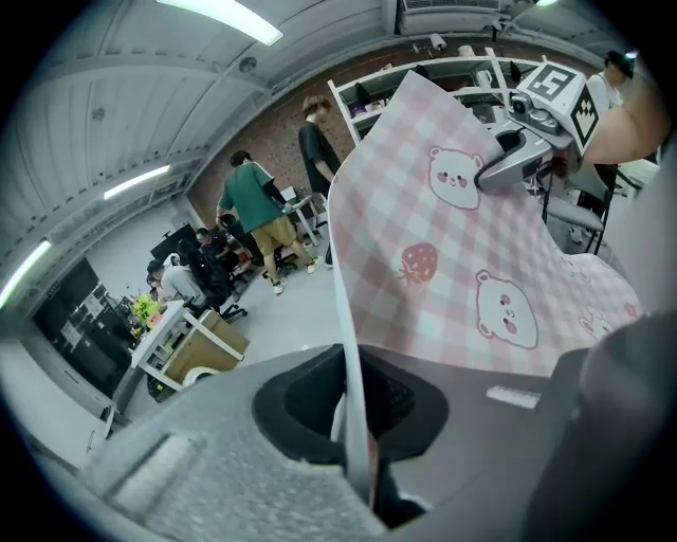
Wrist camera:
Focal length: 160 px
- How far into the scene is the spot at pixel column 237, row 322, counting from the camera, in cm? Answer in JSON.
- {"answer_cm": 179.5}
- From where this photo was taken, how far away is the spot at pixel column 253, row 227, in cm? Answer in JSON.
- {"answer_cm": 151.2}
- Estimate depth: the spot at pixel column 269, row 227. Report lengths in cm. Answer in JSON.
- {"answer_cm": 158.9}
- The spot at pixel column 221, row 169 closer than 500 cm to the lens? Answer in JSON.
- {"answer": true}
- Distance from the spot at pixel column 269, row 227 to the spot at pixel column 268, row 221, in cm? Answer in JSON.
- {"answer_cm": 7.1}
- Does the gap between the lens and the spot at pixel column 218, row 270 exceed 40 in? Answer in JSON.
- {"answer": true}
